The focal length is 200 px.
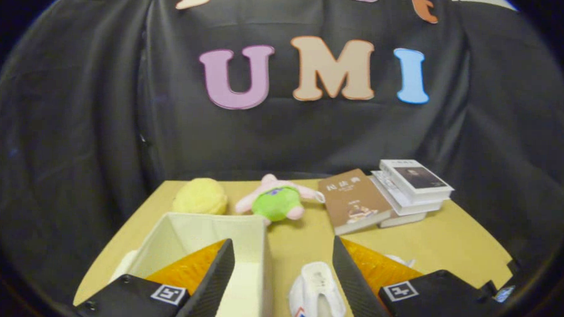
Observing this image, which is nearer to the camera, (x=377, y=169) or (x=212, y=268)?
(x=212, y=268)

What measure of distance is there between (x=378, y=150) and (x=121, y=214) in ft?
4.394

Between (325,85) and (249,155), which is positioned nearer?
(325,85)

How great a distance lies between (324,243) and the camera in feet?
1.532

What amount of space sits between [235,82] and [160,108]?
0.388 metres

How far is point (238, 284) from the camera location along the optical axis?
0.330m

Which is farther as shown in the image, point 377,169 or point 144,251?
point 377,169

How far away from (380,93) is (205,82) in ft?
2.563

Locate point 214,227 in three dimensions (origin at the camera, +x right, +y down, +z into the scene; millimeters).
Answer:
(-118, 137, 325)

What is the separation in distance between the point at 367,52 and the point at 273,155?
0.701m

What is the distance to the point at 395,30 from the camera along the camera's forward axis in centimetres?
67.6

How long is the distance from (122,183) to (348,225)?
38.86 inches

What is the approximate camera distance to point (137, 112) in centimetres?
80.3

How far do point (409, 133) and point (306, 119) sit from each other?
0.521m

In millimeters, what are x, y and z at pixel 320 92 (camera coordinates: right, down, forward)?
(163, -325, 818)

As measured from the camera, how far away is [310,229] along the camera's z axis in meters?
0.518

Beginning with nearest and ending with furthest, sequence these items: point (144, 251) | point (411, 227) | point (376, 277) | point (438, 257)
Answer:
point (376, 277), point (144, 251), point (438, 257), point (411, 227)

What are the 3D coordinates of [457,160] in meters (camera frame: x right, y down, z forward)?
(1.028, 0.007, 0.874)

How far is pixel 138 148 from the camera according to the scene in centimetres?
83.5

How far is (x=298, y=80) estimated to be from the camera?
2.626 ft

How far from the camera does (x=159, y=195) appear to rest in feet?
2.282

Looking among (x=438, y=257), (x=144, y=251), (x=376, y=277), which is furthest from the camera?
(x=438, y=257)

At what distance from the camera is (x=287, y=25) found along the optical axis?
2.268 feet
